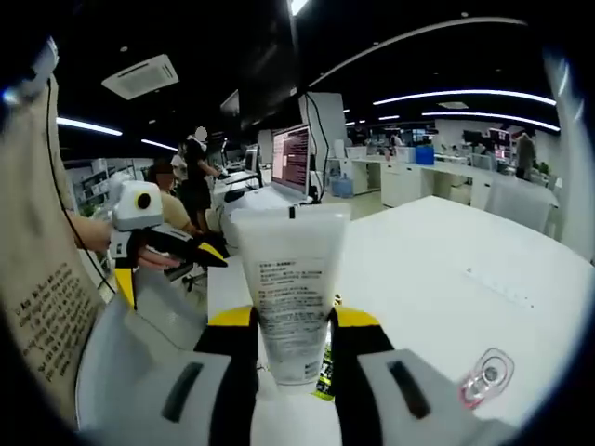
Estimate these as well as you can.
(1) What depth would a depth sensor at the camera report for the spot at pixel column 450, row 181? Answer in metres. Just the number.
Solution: 2.31
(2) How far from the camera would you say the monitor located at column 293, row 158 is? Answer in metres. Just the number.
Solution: 0.66
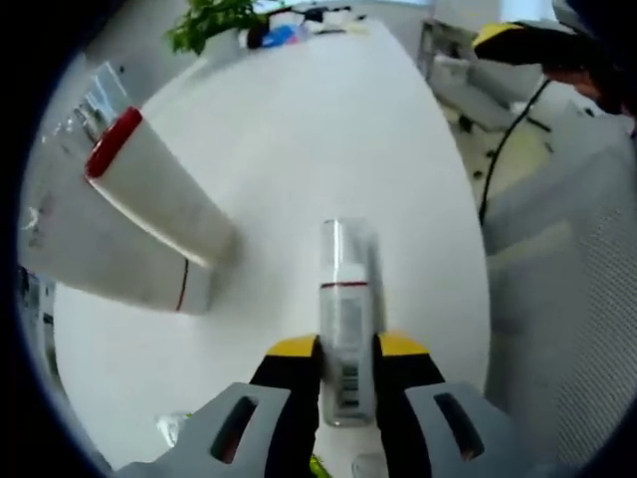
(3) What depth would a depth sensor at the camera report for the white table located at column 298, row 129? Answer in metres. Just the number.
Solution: 0.21
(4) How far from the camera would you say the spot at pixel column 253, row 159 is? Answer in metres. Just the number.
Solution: 0.19
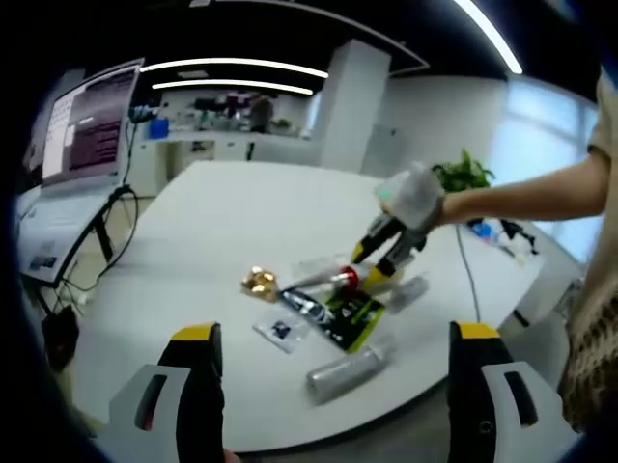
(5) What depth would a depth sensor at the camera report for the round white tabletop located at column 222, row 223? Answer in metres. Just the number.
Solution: 0.44
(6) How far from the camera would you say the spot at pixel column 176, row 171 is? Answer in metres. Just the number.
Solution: 2.21
